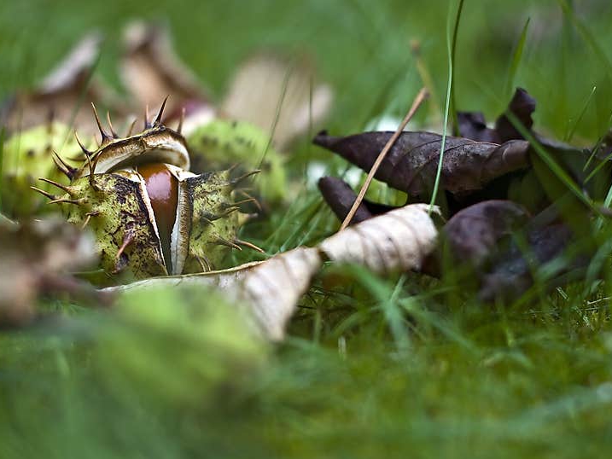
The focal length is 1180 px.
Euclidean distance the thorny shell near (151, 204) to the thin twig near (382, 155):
6.9 cm
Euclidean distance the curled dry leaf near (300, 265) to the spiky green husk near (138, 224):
5.2 cm
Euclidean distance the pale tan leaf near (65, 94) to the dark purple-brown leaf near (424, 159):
19.4 cm
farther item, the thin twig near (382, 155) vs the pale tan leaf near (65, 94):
The pale tan leaf
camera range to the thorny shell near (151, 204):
32.1 cm
